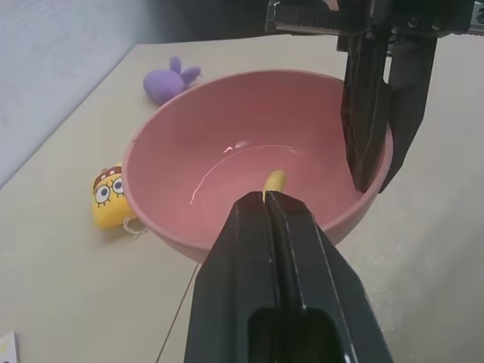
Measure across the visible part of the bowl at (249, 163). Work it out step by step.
Real size: about 12.1 cm
Edges: (123, 180), (392, 145)
Size in pixels = sqrt((392 - 123)^2 + (180 - 145)^2) = 271 px
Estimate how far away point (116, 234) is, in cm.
38.1
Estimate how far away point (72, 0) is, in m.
0.62
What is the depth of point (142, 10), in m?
0.77
